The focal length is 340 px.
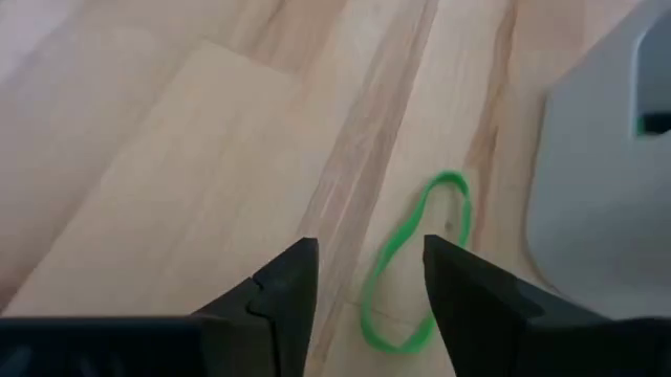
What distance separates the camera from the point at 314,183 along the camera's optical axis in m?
0.132

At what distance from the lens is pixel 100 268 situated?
0.105m

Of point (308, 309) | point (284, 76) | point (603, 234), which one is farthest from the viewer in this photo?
point (284, 76)

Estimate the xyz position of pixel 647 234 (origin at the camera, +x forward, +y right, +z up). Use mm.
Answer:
(96, 88, -12)

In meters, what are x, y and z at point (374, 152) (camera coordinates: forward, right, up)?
(0.143, 0.016, 0.016)

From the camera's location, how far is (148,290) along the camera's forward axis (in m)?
0.106

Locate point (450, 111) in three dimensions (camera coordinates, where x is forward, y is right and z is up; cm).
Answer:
(16.1, 5.4, 3.8)

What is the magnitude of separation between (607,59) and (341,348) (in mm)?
157

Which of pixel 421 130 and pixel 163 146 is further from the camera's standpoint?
pixel 421 130

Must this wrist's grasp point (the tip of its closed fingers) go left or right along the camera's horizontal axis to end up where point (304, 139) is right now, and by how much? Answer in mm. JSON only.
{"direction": "left", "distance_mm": 24}

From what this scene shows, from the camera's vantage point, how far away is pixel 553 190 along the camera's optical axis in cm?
13.9

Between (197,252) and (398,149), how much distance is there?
90mm

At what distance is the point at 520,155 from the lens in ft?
0.535

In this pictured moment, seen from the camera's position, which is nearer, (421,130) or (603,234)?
(603,234)

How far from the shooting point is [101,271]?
0.105m

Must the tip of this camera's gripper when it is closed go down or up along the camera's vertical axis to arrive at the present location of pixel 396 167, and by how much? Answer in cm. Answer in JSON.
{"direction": "up", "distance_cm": 2.8}

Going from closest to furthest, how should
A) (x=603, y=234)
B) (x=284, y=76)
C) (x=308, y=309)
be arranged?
(x=308, y=309)
(x=603, y=234)
(x=284, y=76)

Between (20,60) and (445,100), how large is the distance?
0.171m

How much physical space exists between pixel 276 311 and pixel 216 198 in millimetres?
70

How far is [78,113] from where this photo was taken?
0.119m

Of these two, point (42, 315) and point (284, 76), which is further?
point (284, 76)

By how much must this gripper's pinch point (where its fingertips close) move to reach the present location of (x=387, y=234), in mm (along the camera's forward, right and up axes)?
(23, 9, 2)

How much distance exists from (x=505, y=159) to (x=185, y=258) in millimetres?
143

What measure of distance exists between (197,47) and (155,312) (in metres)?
0.104

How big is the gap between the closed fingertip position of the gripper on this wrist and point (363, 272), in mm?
20

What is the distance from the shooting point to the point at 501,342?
6.2cm

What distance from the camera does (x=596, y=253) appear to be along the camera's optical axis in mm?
113
